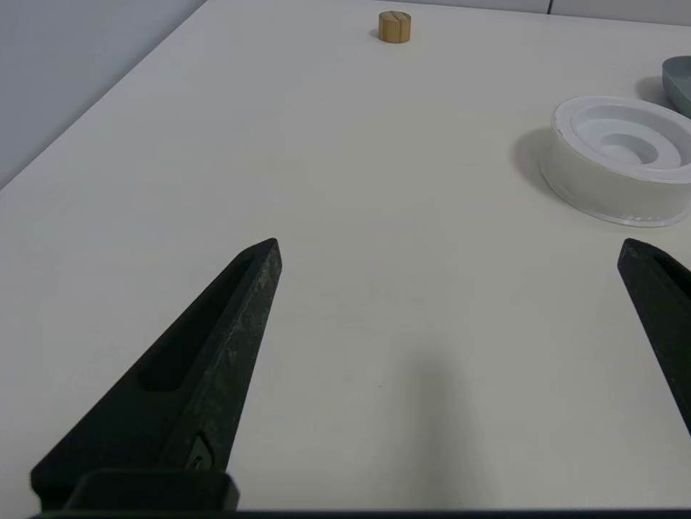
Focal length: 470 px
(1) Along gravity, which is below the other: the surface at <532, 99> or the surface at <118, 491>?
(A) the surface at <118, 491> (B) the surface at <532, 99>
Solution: (B) the surface at <532, 99>
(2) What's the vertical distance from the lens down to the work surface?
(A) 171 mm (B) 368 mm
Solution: (A) 171 mm
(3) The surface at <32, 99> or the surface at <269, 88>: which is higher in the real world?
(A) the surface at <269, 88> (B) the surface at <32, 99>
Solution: (B) the surface at <32, 99>
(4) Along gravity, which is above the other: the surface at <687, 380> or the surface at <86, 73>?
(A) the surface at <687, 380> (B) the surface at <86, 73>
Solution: (A) the surface at <687, 380>
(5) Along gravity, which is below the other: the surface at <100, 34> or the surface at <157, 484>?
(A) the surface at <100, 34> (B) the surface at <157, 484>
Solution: (A) the surface at <100, 34>
